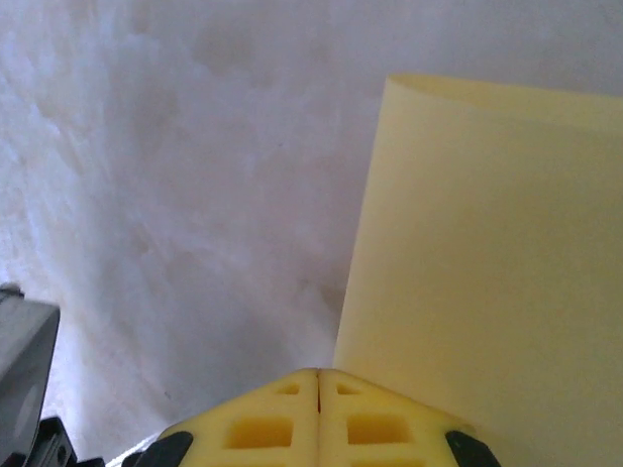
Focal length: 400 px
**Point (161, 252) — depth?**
15.3 cm.

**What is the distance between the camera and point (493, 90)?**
6.5 cm.

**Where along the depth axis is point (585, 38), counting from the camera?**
6.2 cm.

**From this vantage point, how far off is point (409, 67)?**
7.9 cm.

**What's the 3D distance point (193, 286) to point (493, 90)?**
11.5 cm.

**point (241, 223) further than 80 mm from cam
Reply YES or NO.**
YES.

